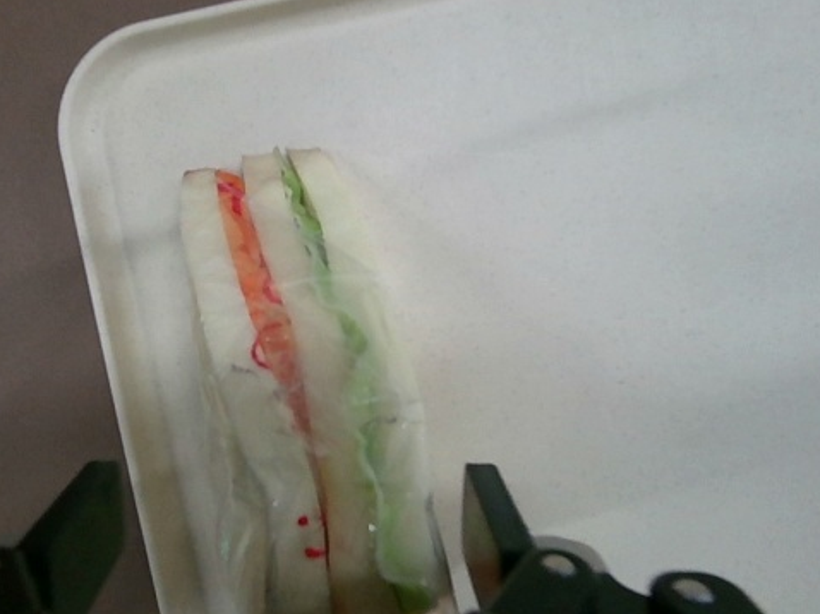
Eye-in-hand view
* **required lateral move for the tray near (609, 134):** right
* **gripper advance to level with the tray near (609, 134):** 0.066 meters
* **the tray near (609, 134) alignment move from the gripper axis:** 0.098 meters to the right; 0.086 meters up
